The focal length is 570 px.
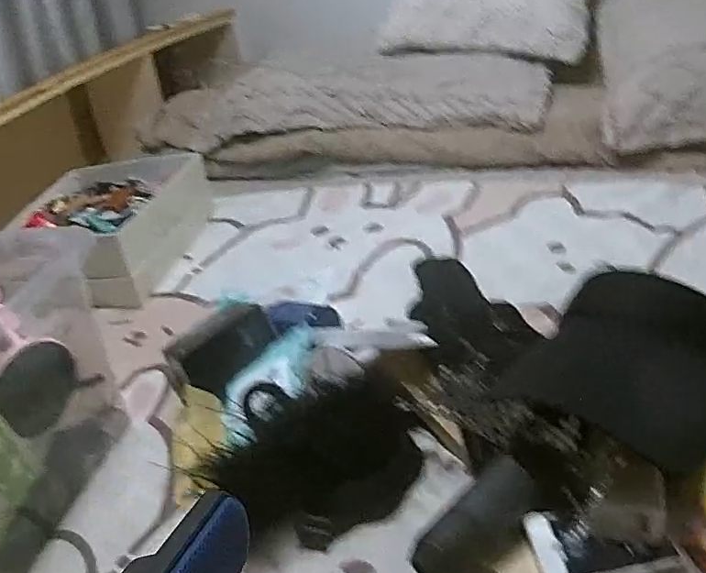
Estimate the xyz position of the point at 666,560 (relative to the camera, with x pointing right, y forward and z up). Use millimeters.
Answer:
(173, 262, -158)

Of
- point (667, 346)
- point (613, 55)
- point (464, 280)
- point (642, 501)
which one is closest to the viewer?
point (642, 501)

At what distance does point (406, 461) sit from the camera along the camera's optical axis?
39.9 centimetres

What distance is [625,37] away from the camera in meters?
0.851

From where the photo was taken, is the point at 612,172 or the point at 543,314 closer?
the point at 543,314

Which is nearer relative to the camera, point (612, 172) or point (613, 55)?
point (612, 172)

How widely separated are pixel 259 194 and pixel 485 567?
78.3cm

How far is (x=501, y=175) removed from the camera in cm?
81.7

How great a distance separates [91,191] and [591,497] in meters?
0.958

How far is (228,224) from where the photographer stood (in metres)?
0.918

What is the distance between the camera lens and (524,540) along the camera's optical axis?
310mm

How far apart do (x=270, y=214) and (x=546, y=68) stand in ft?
1.776

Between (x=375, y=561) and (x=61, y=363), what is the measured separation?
1.090 ft

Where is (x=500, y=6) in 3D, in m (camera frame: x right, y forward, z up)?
(0.236, 0.909, 0.507)

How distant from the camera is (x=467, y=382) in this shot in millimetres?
367

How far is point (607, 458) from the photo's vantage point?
299 mm

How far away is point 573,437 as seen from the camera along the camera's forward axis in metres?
0.339

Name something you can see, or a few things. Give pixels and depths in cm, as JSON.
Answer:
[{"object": "cap", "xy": [659, 382], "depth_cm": 29.0}, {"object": "container", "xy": [17, 272], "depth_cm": 55.9}, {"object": "dark cylinder", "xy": [485, 515], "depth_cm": 30.7}, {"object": "phone", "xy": [604, 552], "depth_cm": 27.9}]
